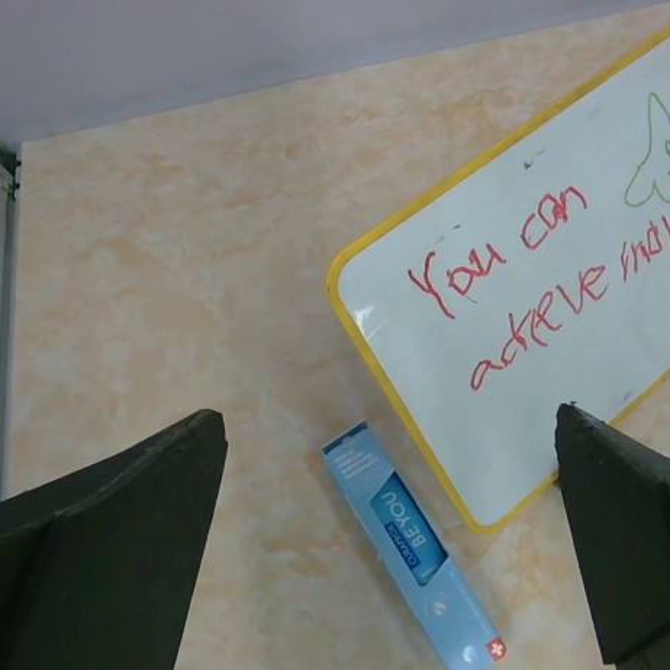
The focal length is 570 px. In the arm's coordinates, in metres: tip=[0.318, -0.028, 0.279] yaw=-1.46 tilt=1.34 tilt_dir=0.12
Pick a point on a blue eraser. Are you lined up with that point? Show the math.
Blue eraser: pixel (460, 631)
Where the gripper would land if lowered vertically: (413, 546)
Error right in the picture ≈ 0.027 m
Error up in the picture ≈ -0.048 m
Picture right, in the arm's axes = (cos(yaw), sin(yaw)) = (cos(-1.46), sin(-1.46)) = (0.111, -0.994)
Picture up, in the arm's axes = (-sin(yaw), cos(yaw)) = (0.994, 0.111)
Move = error right * picture right + error up * picture up = 0.027 * (0.111, -0.994) + (-0.048) * (0.994, 0.111) = (-0.045, -0.032) m
New position = tip + move = (0.318, -0.028) + (-0.045, -0.032) = (0.273, -0.060) m
Distance to move = sqrt((-0.045)^2 + (-0.032)^2) = 0.055 m
Lined up (within 0.02 m)? 0.055 >= 0.02, so no
